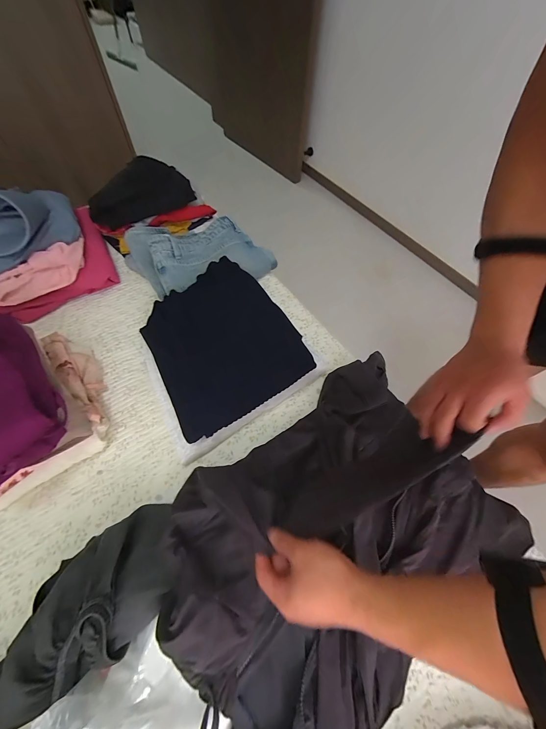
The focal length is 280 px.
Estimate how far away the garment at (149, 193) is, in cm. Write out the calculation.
Endpoints: (90, 215), (189, 181)
Actual size ~ 26.3 cm
Apparent size = sqrt((189 - 90)**2 + (215 - 181)**2) = 105 px
Distance = focal length * actual size / apparent size = 280 * 26.3 / 105 = 70.1 cm
